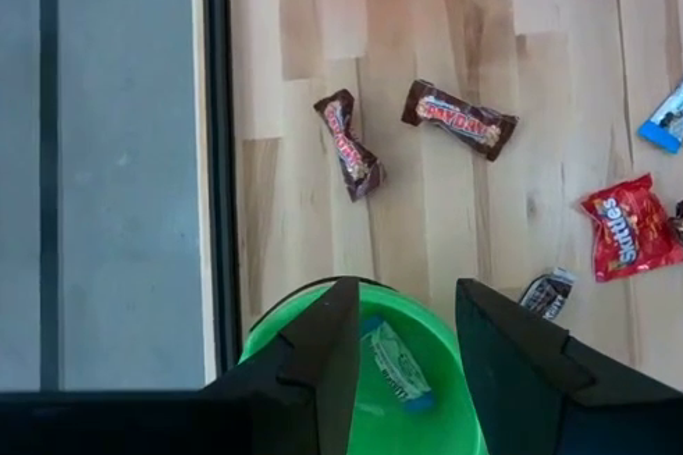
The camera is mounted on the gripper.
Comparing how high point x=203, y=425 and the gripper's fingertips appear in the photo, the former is lower.
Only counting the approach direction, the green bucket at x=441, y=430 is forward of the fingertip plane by 0.18 metres.
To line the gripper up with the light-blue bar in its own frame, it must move 0.19 metres down.
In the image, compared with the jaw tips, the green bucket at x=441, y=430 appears lower.
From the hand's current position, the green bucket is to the right.
